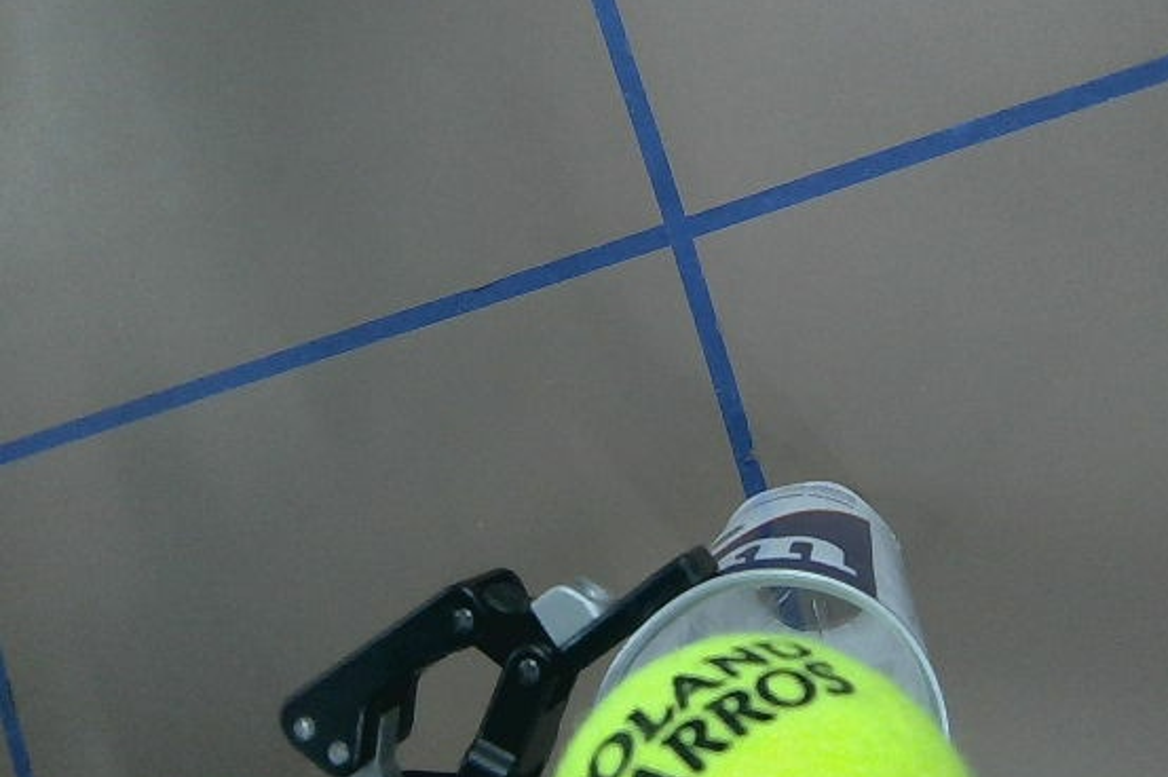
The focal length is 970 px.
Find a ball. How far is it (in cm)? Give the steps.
Position in the image: (744, 735)
Edges: (575, 734), (943, 734)
Span in the image = 943 - 575 = 368 px
Physical span ≈ 5.6 cm
Distance from the camera = focal length · physical span / span in the image = 970 · 5.6 / 368 = 14.8 cm
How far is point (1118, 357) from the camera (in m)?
0.397
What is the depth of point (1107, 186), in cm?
39.7
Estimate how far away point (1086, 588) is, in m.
0.399
